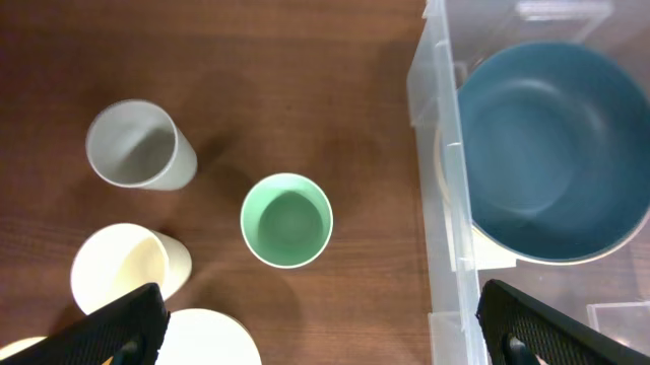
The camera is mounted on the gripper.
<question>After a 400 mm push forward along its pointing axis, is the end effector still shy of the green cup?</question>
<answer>No.</answer>
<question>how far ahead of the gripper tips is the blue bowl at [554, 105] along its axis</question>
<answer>286 mm.</answer>
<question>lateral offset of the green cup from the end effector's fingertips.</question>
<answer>Left: 40 mm.</answer>
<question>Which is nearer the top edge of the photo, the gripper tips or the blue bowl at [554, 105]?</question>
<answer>The blue bowl at [554, 105].</answer>
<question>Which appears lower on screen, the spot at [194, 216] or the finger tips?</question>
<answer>The finger tips.</answer>
